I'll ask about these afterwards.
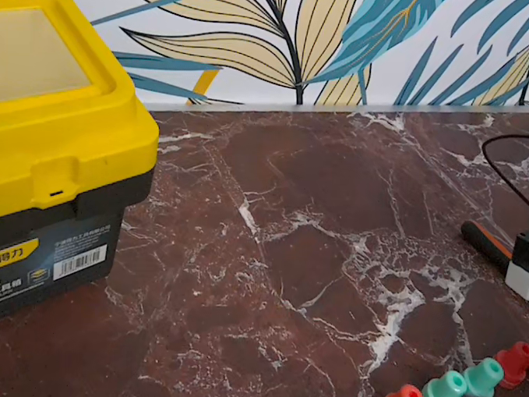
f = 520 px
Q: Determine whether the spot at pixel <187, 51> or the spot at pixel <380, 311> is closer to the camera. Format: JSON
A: {"answer": "spot at pixel <380, 311>"}
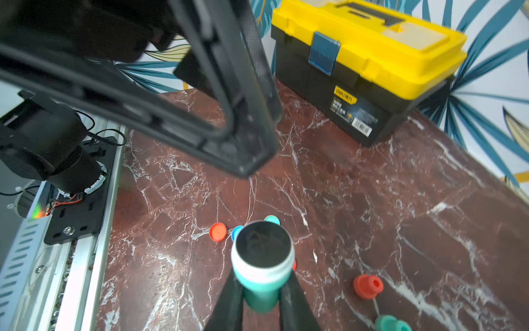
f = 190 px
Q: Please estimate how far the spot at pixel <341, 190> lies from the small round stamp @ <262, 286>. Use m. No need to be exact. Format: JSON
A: {"answer_m": 0.31}
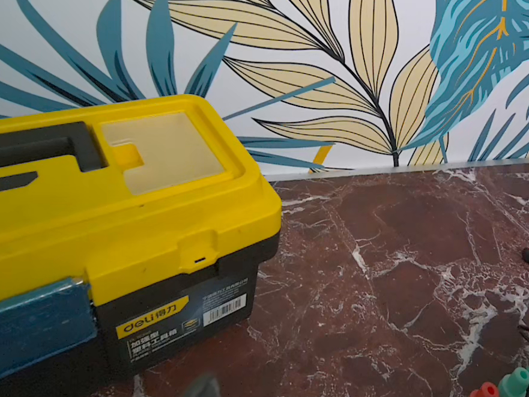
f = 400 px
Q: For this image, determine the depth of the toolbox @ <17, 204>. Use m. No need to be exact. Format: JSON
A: {"answer_m": 0.32}
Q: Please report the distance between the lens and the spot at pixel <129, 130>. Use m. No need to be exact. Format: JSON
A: {"answer_m": 0.39}
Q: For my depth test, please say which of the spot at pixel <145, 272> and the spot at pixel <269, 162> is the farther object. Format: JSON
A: {"answer": "spot at pixel <269, 162>"}
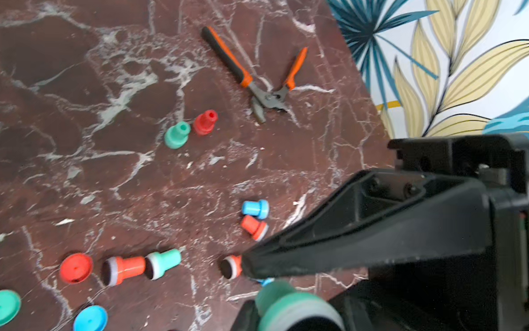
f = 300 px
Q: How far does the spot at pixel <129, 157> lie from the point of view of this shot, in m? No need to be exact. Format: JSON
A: {"answer_m": 0.39}
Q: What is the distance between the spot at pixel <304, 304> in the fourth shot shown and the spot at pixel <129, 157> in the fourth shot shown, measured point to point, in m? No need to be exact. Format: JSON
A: {"answer_m": 0.36}
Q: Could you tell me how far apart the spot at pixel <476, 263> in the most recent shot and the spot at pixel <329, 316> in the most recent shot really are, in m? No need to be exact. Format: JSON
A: {"answer_m": 0.06}
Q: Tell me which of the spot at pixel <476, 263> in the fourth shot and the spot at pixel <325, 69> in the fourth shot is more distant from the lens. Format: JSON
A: {"answer": "spot at pixel <325, 69> in the fourth shot"}
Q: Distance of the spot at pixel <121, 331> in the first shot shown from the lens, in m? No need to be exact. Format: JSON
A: {"answer_m": 0.42}
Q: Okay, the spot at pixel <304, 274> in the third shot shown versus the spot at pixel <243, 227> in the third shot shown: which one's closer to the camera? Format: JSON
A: {"answer": "spot at pixel <243, 227> in the third shot shown"}
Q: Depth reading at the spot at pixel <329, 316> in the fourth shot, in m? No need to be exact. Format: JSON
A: {"answer_m": 0.08}
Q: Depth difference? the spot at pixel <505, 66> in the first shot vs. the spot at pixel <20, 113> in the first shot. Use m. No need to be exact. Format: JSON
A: {"answer_m": 0.56}
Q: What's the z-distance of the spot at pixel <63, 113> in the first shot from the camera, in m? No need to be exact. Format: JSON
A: {"answer_m": 0.30}
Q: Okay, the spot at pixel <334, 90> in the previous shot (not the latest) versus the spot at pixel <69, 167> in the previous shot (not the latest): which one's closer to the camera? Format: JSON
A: {"answer": "spot at pixel <69, 167> in the previous shot (not the latest)"}
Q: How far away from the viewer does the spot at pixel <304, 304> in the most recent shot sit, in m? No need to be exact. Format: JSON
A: {"answer_m": 0.08}
